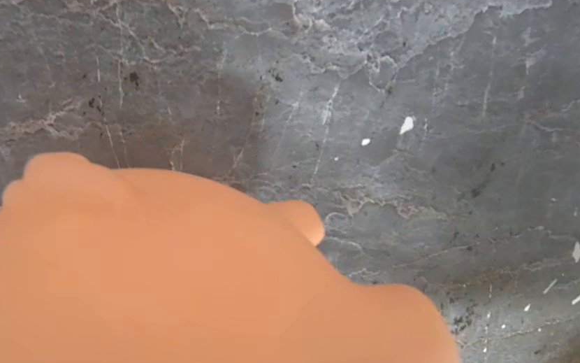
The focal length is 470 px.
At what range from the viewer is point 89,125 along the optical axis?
0.135 m

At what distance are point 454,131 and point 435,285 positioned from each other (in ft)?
0.198

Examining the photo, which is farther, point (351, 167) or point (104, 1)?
point (351, 167)

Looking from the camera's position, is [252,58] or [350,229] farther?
[350,229]

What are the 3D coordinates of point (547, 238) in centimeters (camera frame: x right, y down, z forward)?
(10.2, 2.4, 23.9)

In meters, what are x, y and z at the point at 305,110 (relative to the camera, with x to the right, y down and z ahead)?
(0.003, -0.022, 0.169)

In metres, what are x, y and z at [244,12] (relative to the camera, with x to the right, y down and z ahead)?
(-0.015, -0.048, 0.150)

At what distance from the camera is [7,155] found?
0.125 metres

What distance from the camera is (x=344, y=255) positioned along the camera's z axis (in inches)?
7.61

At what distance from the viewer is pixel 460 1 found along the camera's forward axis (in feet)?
0.609

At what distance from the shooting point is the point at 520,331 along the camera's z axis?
0.250 metres

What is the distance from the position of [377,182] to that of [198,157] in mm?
70

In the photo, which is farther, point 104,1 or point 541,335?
point 541,335

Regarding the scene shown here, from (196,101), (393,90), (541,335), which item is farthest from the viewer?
(541,335)

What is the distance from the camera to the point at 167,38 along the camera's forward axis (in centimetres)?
14.0

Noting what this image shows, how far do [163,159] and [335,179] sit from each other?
6.4 cm

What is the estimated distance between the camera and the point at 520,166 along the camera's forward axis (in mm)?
219

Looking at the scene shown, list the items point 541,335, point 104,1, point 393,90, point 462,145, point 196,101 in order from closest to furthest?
point 104,1 → point 196,101 → point 393,90 → point 462,145 → point 541,335

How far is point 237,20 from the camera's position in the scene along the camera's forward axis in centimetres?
15.0

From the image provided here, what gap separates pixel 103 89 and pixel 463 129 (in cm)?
13.3

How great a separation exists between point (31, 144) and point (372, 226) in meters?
0.128

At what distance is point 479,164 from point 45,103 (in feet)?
0.531

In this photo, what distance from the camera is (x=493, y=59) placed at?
0.652 ft
